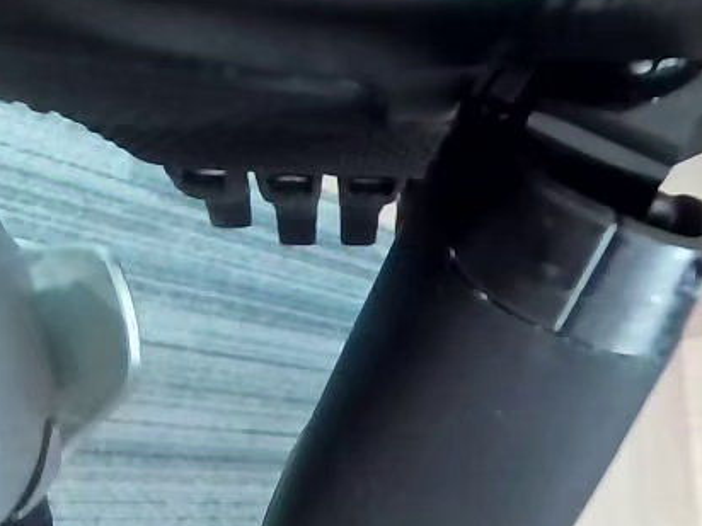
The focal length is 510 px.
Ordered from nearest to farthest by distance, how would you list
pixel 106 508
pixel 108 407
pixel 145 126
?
1. pixel 145 126
2. pixel 108 407
3. pixel 106 508

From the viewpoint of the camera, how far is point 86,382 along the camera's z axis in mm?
97

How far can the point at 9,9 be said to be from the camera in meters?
0.042

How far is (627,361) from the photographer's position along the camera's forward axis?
0.167ft

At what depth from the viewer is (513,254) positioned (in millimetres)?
49

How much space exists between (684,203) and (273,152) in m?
0.052

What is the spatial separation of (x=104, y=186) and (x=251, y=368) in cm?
19.7

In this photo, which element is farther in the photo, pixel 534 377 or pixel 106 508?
pixel 106 508

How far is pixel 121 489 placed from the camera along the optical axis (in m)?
0.384

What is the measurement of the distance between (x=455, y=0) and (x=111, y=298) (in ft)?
0.277

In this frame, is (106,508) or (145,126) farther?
(106,508)

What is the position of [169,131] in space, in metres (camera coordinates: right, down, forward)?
(-0.022, -0.016, 0.066)

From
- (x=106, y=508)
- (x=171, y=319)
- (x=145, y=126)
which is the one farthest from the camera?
(x=171, y=319)

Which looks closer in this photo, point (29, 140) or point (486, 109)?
point (486, 109)

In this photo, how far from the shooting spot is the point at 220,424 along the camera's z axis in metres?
0.434

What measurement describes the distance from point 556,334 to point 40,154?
0.475m

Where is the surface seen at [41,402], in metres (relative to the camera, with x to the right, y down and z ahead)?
(-0.049, 0.022, 0.081)

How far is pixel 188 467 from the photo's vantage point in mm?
412

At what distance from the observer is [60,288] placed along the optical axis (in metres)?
0.087

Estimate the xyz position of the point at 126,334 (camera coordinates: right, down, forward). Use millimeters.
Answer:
(-45, 15, 104)

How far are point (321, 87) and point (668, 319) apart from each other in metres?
0.041

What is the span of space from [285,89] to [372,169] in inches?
1.25

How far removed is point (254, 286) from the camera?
486mm
